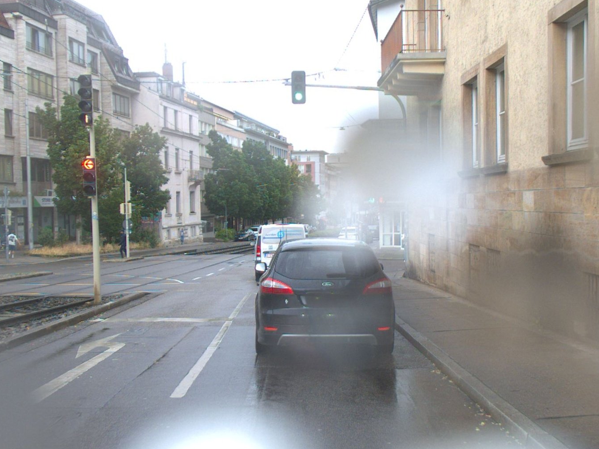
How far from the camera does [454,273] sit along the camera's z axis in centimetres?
1649

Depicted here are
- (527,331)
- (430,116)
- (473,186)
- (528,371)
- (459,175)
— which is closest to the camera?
(528,371)

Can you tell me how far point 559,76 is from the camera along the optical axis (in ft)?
32.3

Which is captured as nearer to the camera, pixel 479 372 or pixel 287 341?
pixel 479 372

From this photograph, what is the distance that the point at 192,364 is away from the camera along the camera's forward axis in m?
8.55

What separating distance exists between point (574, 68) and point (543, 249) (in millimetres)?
2496

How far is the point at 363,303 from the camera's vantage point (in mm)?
8386

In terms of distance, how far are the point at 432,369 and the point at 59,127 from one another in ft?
159

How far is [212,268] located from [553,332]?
24.7m

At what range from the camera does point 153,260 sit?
40.8 m

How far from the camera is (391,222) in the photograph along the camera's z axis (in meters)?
42.1

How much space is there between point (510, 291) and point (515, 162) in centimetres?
209

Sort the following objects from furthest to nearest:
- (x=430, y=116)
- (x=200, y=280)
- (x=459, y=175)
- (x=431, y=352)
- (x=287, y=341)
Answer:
(x=200, y=280) → (x=430, y=116) → (x=459, y=175) → (x=431, y=352) → (x=287, y=341)

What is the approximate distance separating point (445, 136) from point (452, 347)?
29.1ft

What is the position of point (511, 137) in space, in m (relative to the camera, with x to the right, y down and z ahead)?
(3.54, -1.39, 11.88)

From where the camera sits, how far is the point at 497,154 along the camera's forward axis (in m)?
13.3

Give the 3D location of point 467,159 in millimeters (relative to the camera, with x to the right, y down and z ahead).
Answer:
(3546, -1303, 15100)

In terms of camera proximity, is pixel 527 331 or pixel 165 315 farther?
pixel 165 315

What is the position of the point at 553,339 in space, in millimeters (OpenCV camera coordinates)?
(3254, 1405, 9097)

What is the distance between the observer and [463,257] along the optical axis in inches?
609

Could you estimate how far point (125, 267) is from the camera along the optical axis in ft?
114

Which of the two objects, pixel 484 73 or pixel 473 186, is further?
pixel 473 186

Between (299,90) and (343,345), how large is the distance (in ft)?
50.7
